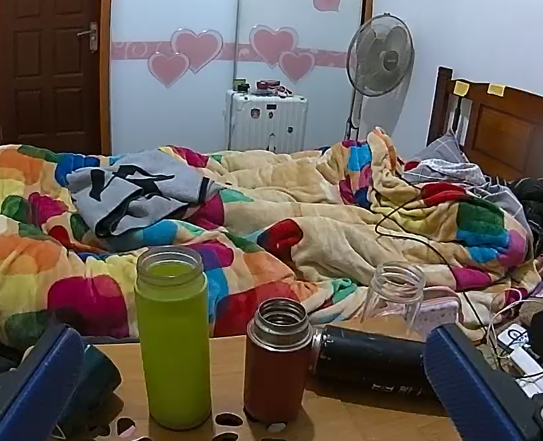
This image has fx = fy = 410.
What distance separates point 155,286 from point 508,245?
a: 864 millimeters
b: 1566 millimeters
a

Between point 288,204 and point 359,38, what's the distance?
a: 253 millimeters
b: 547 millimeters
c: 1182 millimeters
c

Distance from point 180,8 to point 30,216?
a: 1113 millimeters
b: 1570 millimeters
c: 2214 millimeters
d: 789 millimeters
b

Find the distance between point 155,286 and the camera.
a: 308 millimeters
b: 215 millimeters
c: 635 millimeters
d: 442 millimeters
a

